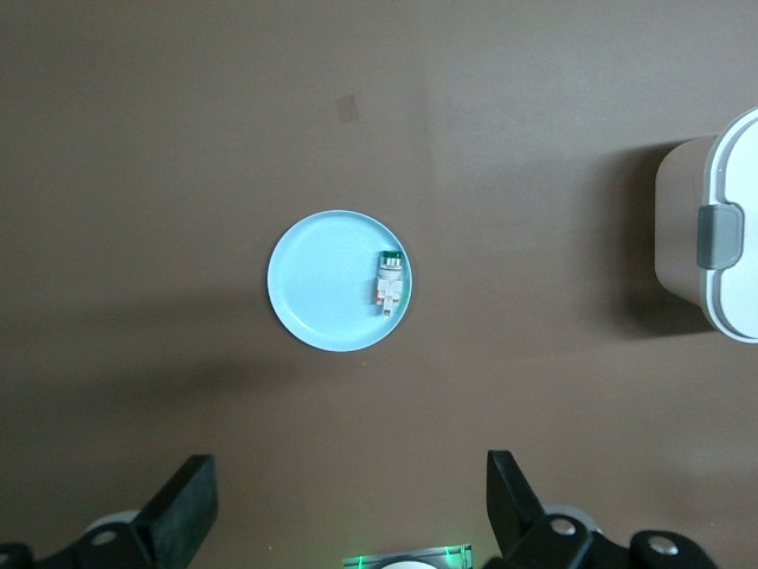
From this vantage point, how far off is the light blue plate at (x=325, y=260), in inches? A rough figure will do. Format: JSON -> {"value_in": 23}
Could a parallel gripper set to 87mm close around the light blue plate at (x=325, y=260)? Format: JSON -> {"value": false}
